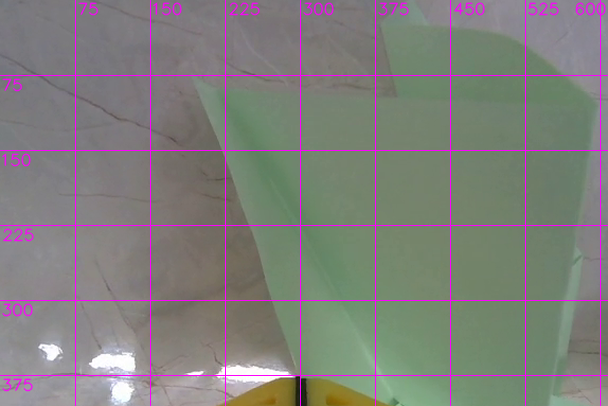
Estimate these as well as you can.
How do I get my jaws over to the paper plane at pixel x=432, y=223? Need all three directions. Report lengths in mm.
right 39 mm, up 24 mm, forward 47 mm
